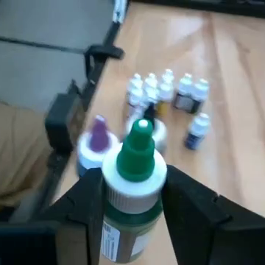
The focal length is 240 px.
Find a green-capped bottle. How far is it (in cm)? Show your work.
Pixel: (134, 177)
Opposite edges: (107, 191), (158, 191)
Size in pixels = 158 - 107 = 51 px
True size ≈ 2.0 cm
Depth = focal length × true size / size in pixels = 240 × 2.0 / 51 = 9.4 cm
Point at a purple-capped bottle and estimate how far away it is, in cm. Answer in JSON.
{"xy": [95, 140], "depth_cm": 14.8}
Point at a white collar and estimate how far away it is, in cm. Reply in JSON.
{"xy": [132, 196], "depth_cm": 8.8}
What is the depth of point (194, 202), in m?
0.071
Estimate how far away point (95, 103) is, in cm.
32.4
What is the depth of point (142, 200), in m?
0.090
